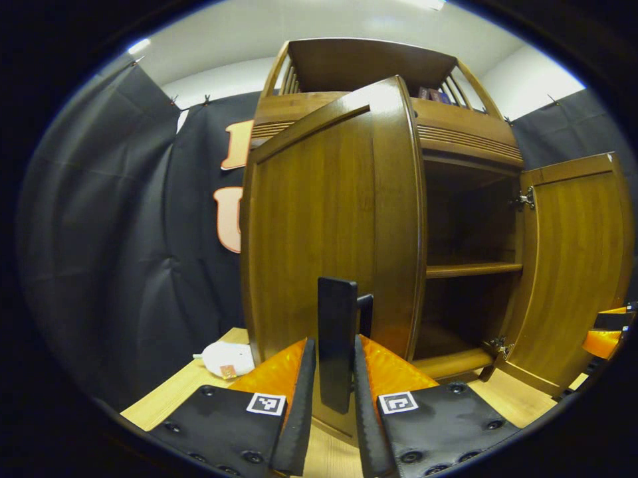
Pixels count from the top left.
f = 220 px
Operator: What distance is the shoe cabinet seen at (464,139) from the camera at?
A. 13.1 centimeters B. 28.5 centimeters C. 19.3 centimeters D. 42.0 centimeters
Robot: B.
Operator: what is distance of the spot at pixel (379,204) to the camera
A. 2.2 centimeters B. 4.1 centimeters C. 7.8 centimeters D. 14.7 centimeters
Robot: D.
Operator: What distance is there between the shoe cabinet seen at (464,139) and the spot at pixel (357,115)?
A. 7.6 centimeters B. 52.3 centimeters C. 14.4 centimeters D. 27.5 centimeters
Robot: D.
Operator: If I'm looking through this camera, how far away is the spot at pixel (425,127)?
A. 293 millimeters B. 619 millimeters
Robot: A.
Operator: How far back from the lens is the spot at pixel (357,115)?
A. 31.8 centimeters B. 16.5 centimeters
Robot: B.
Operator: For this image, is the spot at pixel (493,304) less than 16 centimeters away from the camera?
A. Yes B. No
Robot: B.
